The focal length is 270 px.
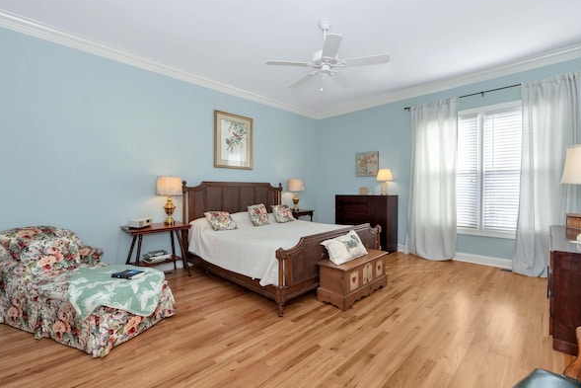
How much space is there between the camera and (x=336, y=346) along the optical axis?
2.10m

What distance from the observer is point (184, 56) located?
3.60m

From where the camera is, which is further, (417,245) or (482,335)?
(417,245)

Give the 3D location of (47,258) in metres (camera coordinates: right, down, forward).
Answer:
(-2.30, 0.61, 2.55)

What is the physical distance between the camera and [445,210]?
4.35m

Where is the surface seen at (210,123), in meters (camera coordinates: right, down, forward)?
(-1.31, -1.15, 4.42)

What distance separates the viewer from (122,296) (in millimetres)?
2151

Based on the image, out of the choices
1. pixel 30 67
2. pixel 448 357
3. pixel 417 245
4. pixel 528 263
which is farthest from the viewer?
pixel 417 245

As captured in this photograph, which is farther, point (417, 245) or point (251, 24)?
point (417, 245)

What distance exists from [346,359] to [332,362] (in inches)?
4.3

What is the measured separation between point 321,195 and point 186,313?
4.23 meters

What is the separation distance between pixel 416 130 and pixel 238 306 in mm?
4023

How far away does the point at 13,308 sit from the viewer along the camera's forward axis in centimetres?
237

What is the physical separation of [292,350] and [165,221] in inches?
104

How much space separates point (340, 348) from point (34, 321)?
2.55 m

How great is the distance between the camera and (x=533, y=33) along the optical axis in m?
3.05

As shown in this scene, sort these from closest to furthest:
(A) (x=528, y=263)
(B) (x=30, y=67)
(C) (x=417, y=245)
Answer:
(B) (x=30, y=67)
(A) (x=528, y=263)
(C) (x=417, y=245)

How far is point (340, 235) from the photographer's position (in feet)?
10.8

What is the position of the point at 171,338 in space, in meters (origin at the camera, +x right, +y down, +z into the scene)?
(-0.99, 1.20, 2.24)

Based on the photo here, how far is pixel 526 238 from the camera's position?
12.1ft

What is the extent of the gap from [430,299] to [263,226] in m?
2.41

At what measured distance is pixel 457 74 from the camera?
13.6ft

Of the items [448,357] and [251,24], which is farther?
[251,24]
